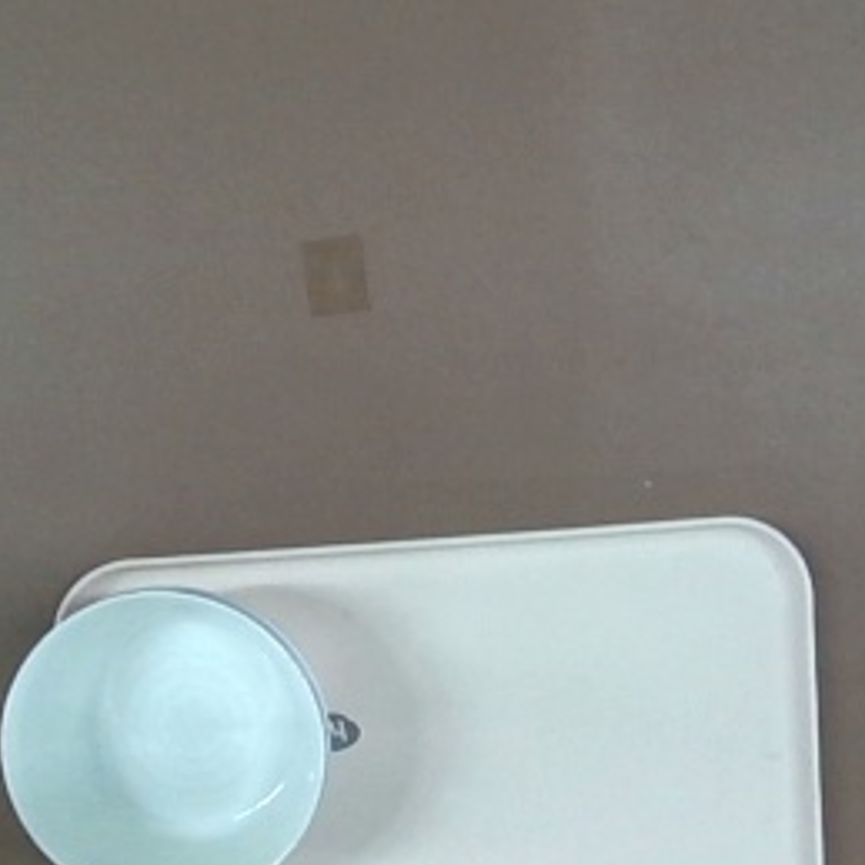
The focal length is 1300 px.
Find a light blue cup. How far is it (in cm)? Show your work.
Location: (165, 739)
Endpoints: (1, 746), (328, 746)
Apparent size = 328 - 1 = 327 px
Physical size ≈ 11.9 cm
Distance = focal length · physical size / apparent size = 1300 · 11.9 / 327 = 47.3 cm
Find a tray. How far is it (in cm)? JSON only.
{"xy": [566, 843], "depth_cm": 54.6}
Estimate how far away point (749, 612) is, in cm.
53.5
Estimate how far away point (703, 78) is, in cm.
50.8
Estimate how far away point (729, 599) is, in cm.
53.4
